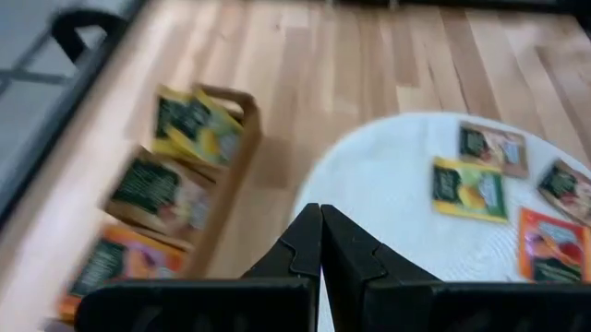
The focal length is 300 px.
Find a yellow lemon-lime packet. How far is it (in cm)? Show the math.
Location: (204, 130)
Edge pixels: (182, 112), (232, 153)
Span in the image = sqrt((232 - 182)^2 + (153 - 112)^2) = 65 px
Physical span: about 6.3 cm
Depth = focal length * physical span / span in the image = 300 * 6.3 / 65 = 29.1 cm
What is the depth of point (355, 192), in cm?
32.8
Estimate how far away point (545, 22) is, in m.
0.502
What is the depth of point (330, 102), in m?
0.398
